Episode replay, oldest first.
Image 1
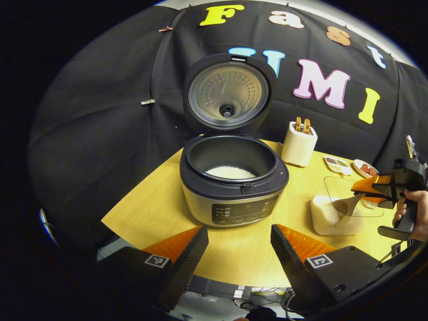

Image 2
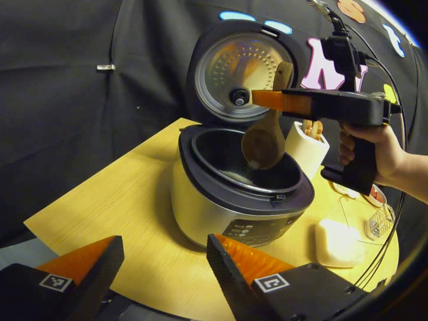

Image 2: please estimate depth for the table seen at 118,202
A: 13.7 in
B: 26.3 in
A
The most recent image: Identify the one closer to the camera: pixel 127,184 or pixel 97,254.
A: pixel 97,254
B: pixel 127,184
A
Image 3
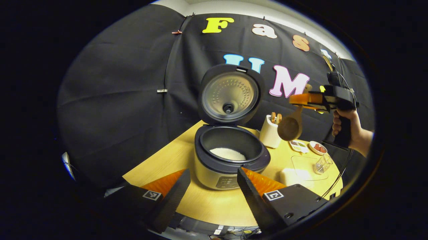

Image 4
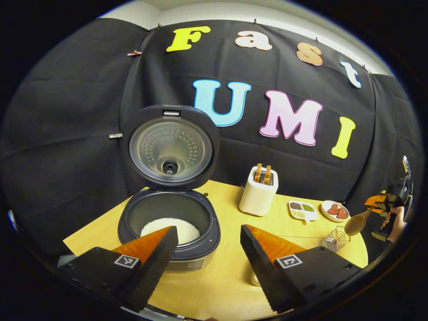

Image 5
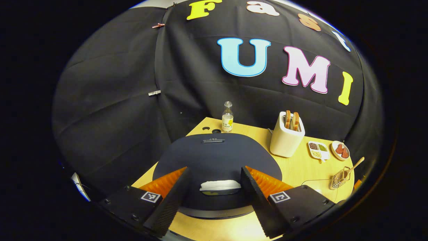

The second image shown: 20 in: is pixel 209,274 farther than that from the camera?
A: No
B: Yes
A
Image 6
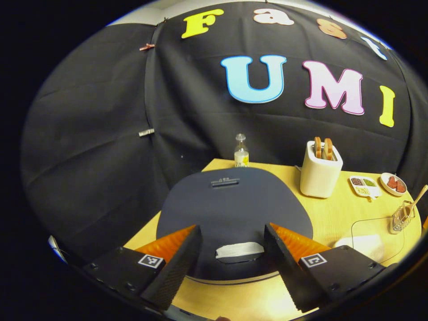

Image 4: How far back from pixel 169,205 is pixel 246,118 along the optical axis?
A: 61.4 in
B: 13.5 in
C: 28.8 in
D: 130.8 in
B
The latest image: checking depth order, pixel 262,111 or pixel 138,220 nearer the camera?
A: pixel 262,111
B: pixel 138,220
A
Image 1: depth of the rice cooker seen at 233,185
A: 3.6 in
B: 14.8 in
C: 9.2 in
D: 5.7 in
C
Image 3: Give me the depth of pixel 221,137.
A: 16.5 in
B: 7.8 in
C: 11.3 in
A
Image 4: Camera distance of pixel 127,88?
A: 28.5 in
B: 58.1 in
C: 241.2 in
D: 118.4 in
A
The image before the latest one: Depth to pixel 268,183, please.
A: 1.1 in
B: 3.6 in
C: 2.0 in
B
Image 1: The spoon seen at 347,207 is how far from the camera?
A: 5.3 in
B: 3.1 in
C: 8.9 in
C
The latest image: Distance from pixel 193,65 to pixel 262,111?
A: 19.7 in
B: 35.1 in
A
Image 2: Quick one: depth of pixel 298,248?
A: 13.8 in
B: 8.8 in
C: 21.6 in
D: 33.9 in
A
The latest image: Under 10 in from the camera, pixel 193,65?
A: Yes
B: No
B
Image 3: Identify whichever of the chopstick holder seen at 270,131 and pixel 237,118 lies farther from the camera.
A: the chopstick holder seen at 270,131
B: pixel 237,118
A
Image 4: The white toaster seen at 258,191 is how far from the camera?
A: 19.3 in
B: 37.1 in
A
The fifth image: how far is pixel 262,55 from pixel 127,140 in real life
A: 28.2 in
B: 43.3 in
B
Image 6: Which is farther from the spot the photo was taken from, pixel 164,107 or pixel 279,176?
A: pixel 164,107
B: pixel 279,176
A
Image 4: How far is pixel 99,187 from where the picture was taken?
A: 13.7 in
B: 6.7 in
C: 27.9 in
C
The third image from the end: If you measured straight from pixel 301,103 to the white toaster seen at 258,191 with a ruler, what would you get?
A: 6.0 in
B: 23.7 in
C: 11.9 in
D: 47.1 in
B
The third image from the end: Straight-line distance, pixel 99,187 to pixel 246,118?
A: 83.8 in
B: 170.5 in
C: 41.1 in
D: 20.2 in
C
